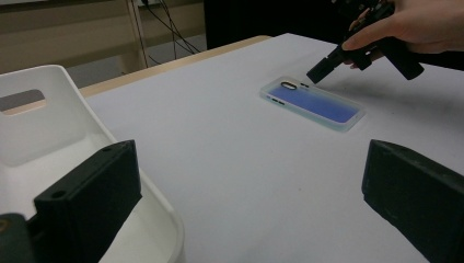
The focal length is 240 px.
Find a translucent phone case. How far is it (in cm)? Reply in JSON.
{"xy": [326, 107], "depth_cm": 35.7}
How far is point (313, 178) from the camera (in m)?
0.247
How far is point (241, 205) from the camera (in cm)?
22.0
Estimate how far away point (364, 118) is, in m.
0.341
